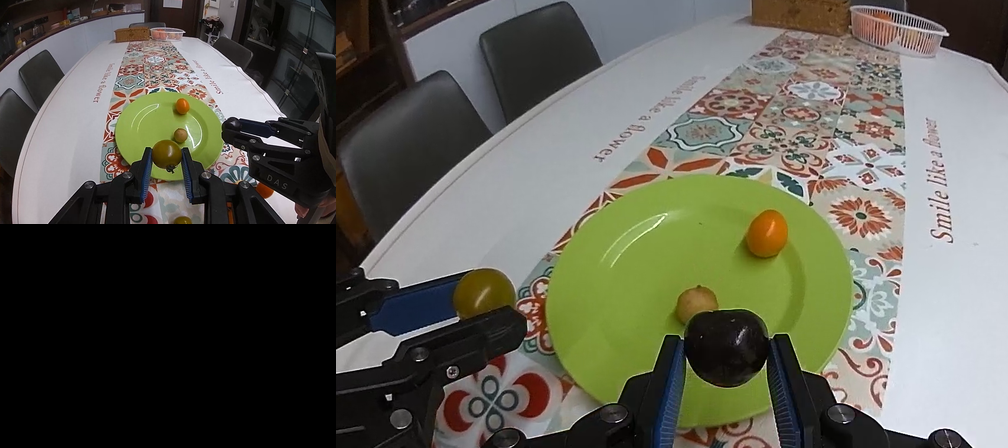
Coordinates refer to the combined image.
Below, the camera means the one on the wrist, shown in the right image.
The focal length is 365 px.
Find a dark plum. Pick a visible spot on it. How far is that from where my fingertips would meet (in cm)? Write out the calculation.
Where the fingertips would meet: pixel (729, 346), depth ≈ 12.9 cm
Dark plum: pixel (728, 355), depth ≈ 11.2 cm
Ahead = object depth − fingertip depth = 11.2 − 12.9 = -1.7 cm
Right of the fingertips ≈ -0.1 cm
Down from the fingertips ≈ -0.2 cm
Straight-line distance = √(ahead² + right² + down²) = √((-1.7)² + (-0.1)² + (-0.2)²) = 1.7 cm
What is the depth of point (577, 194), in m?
0.35
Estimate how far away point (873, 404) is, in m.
0.20
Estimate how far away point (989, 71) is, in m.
0.70
